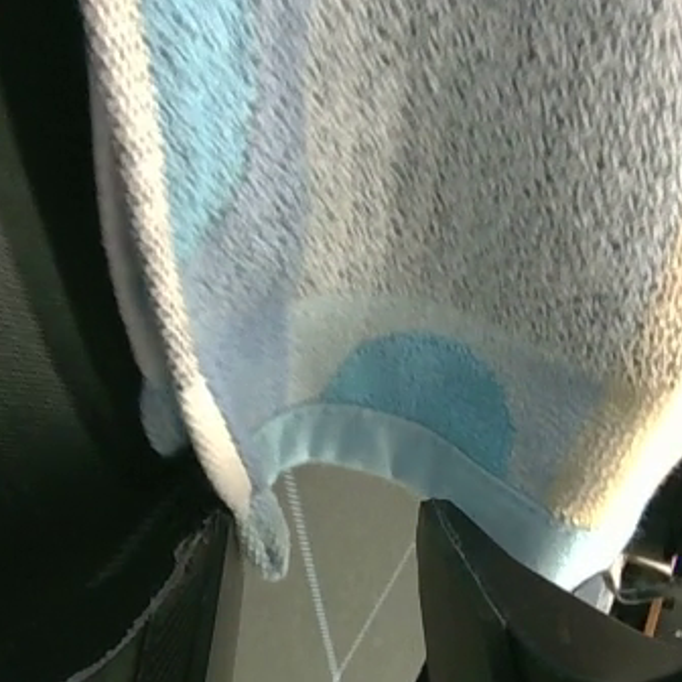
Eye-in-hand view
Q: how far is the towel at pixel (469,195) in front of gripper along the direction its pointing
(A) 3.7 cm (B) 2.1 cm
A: B
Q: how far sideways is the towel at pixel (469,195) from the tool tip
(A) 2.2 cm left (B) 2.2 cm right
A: B
